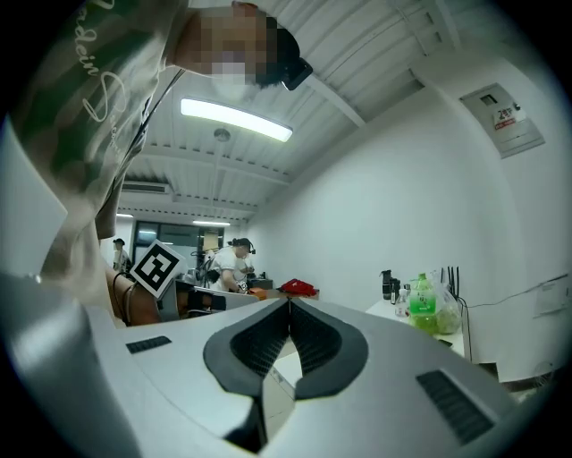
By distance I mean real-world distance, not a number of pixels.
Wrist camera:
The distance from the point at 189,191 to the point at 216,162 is 1.66 meters.
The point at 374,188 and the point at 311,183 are 1.05 meters apart.
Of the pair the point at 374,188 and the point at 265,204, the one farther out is the point at 265,204.
